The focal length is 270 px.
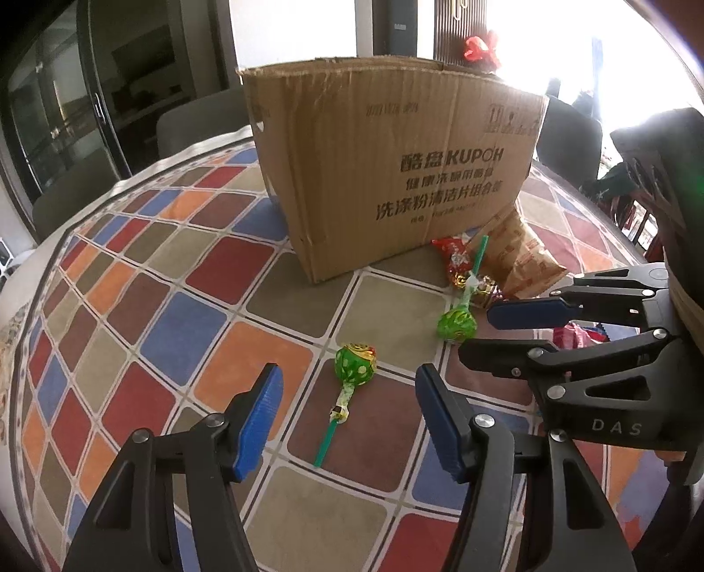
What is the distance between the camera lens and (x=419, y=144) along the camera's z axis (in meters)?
0.140

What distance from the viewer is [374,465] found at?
0.130 m

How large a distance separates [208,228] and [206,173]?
0.178 metres

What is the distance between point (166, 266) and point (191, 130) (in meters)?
0.478

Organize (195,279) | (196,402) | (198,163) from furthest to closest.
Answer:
1. (198,163)
2. (195,279)
3. (196,402)

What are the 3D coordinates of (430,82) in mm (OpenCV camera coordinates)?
(44, -117, 106)

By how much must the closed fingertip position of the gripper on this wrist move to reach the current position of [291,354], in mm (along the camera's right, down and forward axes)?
(-38, 2, 43)

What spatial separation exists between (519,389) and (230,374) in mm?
195

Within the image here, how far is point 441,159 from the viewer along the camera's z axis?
15.5cm

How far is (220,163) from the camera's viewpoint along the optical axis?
1.248ft

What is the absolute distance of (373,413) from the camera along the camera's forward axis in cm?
14.8

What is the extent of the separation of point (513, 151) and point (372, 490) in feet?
0.872

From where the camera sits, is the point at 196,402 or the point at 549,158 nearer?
the point at 196,402

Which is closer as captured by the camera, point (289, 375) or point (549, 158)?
point (289, 375)

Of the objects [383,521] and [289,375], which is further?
[289,375]

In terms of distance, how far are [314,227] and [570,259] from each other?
26.9cm

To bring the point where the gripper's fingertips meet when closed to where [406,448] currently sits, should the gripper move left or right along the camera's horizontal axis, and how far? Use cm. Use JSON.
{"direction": "right", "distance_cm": 3.3}

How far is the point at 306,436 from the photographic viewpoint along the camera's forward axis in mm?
141

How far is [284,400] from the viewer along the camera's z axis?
6.11 inches

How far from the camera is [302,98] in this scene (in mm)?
95

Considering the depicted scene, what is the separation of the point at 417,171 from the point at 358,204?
0.147ft

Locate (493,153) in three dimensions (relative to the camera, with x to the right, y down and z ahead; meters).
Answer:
(0.112, -0.113, 0.166)

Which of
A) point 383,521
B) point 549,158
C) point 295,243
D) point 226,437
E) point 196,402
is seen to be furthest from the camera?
point 549,158

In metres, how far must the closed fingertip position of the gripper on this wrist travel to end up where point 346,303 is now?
0.073

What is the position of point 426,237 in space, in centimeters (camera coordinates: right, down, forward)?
(6.5, -5.2, 21.7)

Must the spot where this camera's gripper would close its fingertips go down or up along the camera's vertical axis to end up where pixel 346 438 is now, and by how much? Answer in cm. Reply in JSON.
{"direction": "down", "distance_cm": 4.4}

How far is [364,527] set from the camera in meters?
0.107
